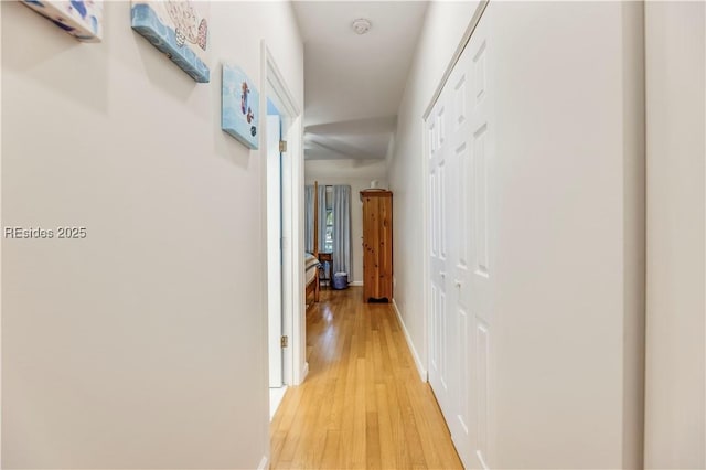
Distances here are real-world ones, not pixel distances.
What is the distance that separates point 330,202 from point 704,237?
266 inches

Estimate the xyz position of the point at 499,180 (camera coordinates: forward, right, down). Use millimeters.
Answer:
(1054, 486, -182)

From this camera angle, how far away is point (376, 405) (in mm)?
2016

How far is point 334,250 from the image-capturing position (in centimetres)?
700

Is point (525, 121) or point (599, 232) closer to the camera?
point (599, 232)

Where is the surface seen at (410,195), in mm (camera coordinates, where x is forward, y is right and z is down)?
(2990, 547, -370)

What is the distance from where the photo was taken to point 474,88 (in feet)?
4.31

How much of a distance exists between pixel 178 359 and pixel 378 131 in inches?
178

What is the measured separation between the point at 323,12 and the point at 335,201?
193 inches

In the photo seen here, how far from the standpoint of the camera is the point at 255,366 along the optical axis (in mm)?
1313

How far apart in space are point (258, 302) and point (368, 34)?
2175 mm

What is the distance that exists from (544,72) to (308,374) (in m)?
2.39

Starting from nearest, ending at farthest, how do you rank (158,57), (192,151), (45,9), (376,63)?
(45,9), (158,57), (192,151), (376,63)

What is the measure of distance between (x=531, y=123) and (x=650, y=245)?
45 centimetres

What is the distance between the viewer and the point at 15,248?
0.45m

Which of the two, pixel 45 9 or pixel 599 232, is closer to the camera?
pixel 45 9

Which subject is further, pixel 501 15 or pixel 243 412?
pixel 243 412

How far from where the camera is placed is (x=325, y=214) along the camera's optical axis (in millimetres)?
7090

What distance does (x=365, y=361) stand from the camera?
2.73 metres

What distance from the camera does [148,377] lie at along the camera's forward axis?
0.69m

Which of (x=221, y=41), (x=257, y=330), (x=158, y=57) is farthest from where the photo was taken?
(x=257, y=330)

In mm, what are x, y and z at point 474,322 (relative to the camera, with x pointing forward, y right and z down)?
(1355, 521, 375)

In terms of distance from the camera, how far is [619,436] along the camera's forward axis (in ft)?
1.89
